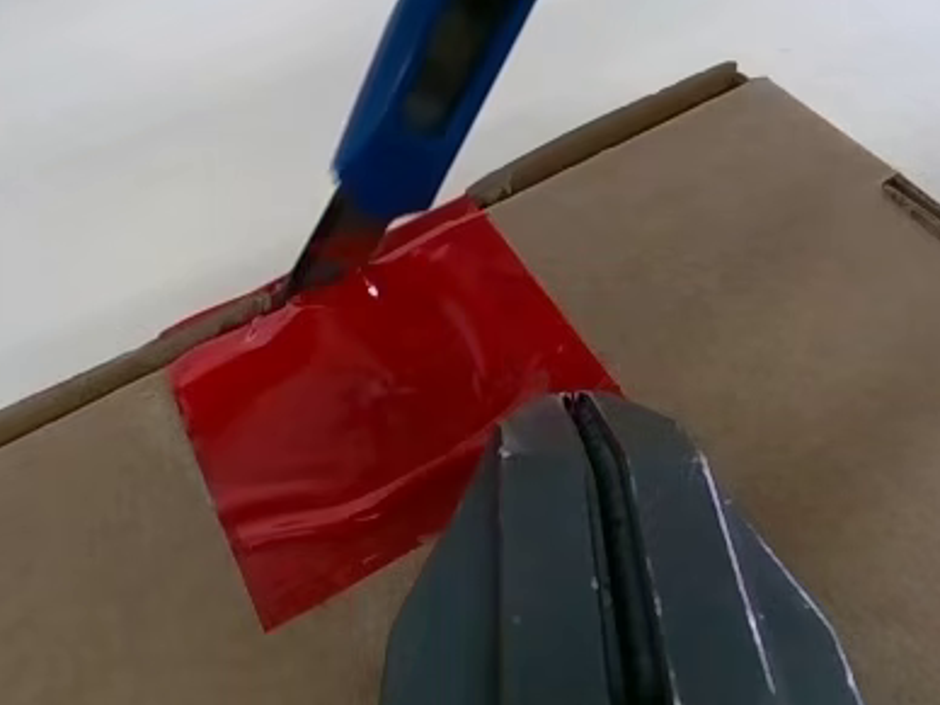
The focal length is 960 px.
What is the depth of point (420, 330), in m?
0.120
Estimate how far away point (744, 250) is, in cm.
12.6
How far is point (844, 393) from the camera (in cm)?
11.1
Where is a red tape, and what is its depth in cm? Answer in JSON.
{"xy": [340, 417], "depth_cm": 11.3}
